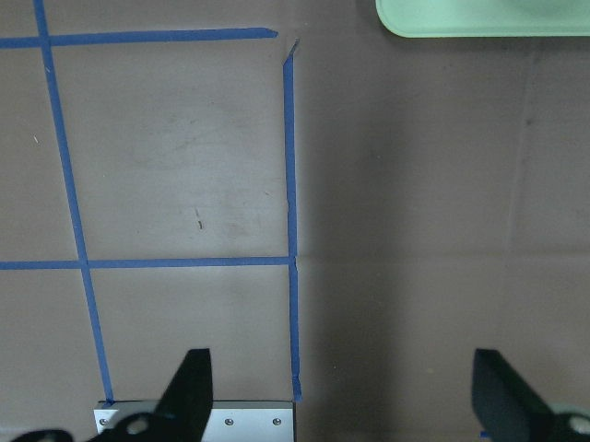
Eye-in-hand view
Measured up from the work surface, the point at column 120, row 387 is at 0 mm.
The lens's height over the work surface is 457 mm.
